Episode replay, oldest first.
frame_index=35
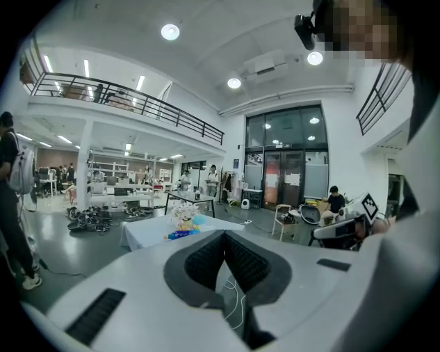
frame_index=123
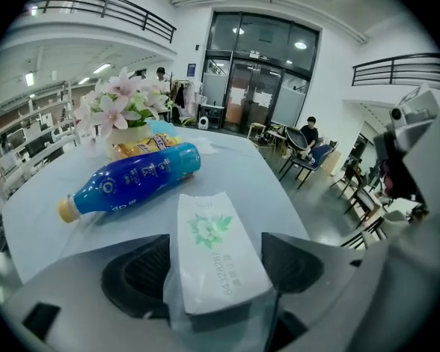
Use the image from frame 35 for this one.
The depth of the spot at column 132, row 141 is 3.7 metres.
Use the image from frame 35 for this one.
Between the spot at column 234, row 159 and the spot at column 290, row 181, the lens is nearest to the spot at column 290, row 181.
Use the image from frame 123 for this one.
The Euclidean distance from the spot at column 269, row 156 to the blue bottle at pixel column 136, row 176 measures 2.9 metres.
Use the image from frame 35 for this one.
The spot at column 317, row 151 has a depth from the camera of 3.0 metres.
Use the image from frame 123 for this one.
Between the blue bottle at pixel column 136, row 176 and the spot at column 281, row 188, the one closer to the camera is the blue bottle at pixel column 136, row 176.
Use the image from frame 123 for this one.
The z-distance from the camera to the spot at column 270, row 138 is 1.9 metres.
